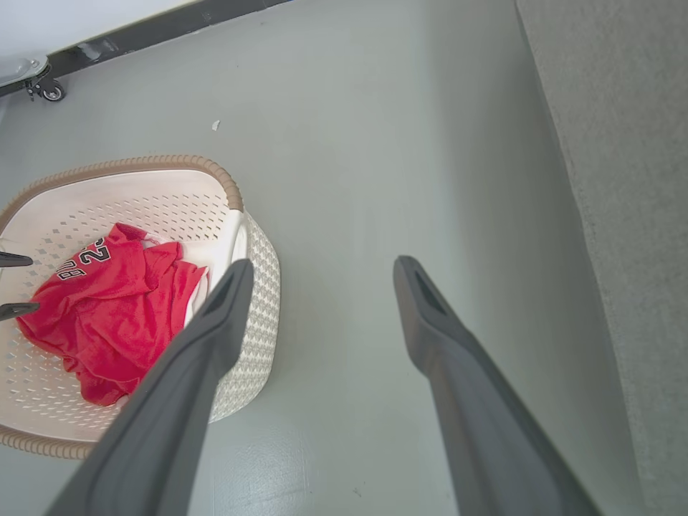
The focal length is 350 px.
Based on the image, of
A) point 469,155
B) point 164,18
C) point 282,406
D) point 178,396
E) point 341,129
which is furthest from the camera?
point 164,18

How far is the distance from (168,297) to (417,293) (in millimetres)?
343

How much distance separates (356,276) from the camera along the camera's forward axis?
0.38 metres

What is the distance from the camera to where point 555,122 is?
265mm

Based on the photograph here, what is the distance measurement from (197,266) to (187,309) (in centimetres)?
6.7

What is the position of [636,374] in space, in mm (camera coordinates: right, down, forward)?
(148, 59, 192)

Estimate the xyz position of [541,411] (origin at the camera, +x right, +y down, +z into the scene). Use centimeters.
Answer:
(16.4, 12.8, 31.2)

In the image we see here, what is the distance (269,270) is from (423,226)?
0.555ft

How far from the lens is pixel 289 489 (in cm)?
32.1

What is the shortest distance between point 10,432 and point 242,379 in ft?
0.57

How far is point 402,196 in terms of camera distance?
1.316 ft

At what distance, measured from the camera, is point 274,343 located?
1.113 ft

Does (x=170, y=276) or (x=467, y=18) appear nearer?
(x=170, y=276)

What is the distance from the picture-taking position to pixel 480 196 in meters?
0.38

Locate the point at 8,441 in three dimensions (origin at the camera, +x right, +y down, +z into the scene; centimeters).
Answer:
(-23.5, 13.0, 21.7)

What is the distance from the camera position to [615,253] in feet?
0.66

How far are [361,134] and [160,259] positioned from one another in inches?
11.30

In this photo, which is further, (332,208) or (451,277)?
(332,208)

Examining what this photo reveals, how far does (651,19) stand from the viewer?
0.15m

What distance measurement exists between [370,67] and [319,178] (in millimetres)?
176

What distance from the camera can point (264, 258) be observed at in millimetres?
311

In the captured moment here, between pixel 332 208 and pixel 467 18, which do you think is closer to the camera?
pixel 332 208

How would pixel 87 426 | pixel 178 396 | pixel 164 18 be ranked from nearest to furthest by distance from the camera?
pixel 178 396 < pixel 87 426 < pixel 164 18
